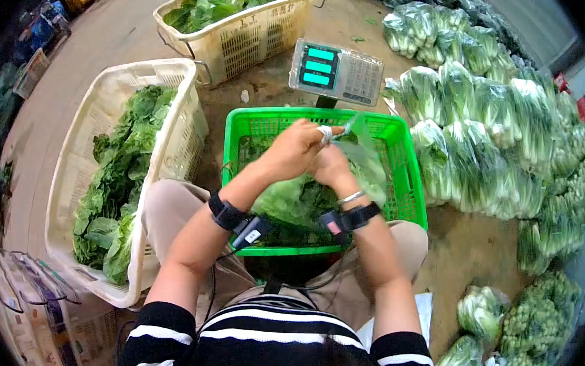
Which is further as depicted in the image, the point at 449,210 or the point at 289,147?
the point at 449,210

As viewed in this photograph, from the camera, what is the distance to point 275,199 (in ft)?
1.572

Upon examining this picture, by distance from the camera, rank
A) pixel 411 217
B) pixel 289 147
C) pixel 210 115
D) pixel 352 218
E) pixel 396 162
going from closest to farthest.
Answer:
pixel 289 147 < pixel 352 218 < pixel 411 217 < pixel 396 162 < pixel 210 115

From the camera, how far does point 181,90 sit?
1.461 feet

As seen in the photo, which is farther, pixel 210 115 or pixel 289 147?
pixel 210 115

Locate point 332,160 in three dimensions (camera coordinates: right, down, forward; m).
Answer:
(0.071, -0.041, 0.377)

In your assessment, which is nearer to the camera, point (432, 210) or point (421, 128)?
point (421, 128)

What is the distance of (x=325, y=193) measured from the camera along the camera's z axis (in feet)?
1.444

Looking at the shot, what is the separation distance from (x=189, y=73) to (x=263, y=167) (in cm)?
40.4

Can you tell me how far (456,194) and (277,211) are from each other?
27.65 inches

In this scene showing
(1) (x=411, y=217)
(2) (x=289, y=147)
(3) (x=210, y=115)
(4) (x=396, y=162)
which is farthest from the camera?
(3) (x=210, y=115)

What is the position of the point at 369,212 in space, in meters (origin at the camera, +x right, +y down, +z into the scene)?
(0.128, 0.049, 0.334)

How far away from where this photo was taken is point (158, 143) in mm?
407

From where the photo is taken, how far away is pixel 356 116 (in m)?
0.453

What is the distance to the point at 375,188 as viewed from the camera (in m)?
0.500

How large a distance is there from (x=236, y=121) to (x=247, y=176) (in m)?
0.366

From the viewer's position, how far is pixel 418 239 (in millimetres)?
359

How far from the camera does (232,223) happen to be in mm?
298

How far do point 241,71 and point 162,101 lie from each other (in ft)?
1.492

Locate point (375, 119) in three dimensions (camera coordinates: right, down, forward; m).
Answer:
(0.282, -0.217, 0.662)

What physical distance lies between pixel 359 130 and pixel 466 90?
27.98 inches

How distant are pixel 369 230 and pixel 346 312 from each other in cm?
20.1

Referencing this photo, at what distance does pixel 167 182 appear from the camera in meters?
0.351
